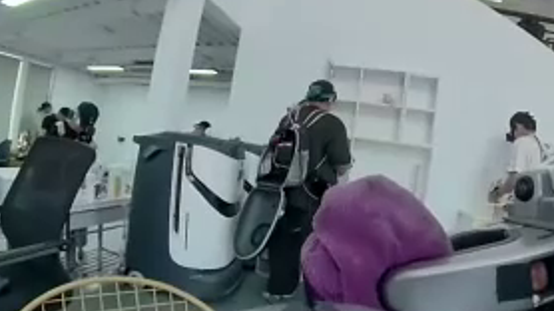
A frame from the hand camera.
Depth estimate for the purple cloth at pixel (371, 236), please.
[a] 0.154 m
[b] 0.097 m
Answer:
a
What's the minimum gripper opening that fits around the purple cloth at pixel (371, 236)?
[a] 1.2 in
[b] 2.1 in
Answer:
b
